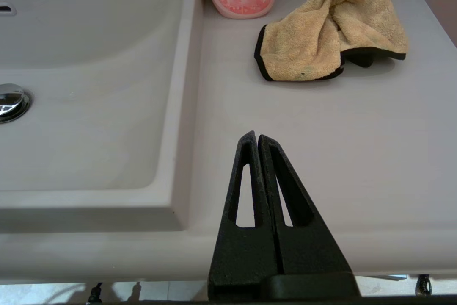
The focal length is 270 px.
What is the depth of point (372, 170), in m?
0.268
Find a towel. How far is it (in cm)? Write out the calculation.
Location: (327, 40)
Endpoints: (256, 45), (404, 32)
Apparent size = √((404 − 256)² + (45 − 32)²) = 149 px
Physical size ≈ 18.1 cm
Depth = focal length × physical size ÷ apparent size = 270 × 18.1 ÷ 149 = 32.8 cm
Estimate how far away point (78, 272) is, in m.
0.227
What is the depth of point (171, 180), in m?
0.214
